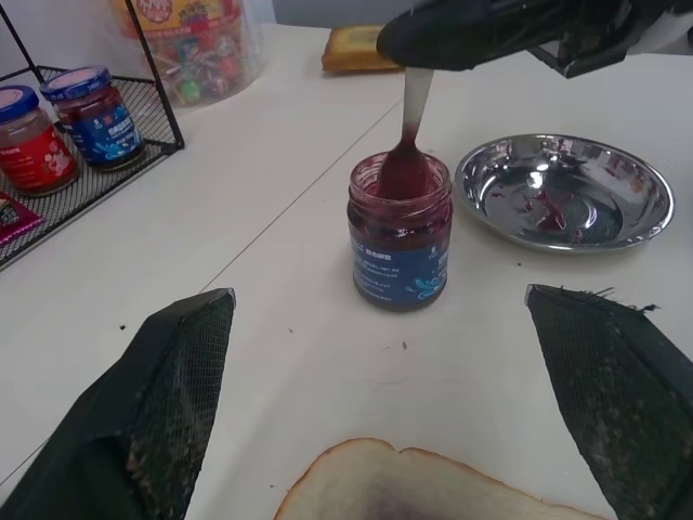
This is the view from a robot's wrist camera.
The range from the camera to the spot at pixel [638, 275] is 26.4 centimetres.
The distance between the camera and the spoon at [412, 114] comes out to 19.9 centimetres.
The camera sees the jam at [400, 179] at a depth of 21.6 centimetres.
